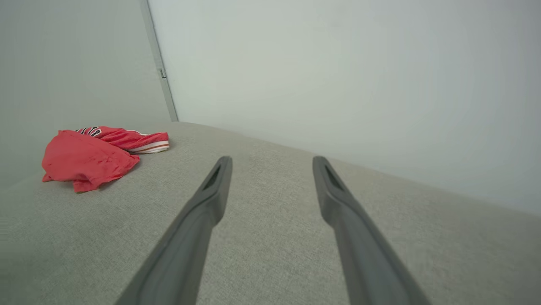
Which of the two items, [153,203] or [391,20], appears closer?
[153,203]

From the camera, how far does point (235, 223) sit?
0.270m

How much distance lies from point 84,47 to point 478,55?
0.975 meters

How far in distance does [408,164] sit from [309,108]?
11.17 inches

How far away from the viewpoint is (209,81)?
0.727 meters

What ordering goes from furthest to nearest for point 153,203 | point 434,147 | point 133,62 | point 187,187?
point 133,62, point 434,147, point 187,187, point 153,203

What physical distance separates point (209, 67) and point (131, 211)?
54.7cm

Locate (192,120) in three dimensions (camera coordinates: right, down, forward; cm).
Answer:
(-32.4, -12.5, 87.6)

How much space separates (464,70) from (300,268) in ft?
1.525

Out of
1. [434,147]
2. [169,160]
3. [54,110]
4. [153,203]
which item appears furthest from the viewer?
[54,110]

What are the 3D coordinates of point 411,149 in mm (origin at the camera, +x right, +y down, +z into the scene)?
(334, -3, 481)

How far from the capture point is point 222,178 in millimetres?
93

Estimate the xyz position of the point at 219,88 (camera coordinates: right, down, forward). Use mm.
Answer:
(-171, -215, 715)

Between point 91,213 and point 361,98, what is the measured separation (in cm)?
56.3

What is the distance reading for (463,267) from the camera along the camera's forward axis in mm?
214

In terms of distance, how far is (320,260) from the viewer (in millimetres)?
225

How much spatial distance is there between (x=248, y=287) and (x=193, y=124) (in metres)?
0.519

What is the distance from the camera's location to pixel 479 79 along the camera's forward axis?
0.369 meters

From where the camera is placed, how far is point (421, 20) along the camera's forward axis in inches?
14.96

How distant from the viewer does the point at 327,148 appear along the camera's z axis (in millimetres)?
595

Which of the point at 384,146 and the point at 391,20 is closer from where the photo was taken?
the point at 391,20

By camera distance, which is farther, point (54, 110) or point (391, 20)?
point (54, 110)

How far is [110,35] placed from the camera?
64.2 centimetres
